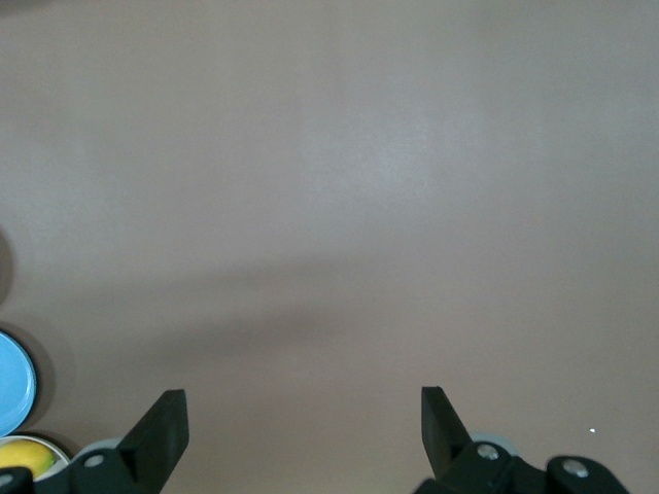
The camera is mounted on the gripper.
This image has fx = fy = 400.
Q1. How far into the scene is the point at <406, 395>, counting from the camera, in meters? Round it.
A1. 0.66 meters

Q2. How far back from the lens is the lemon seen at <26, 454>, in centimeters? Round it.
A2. 64 centimeters

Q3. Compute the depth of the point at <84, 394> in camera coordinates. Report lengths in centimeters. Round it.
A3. 66 centimeters

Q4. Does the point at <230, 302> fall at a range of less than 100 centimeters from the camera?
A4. yes

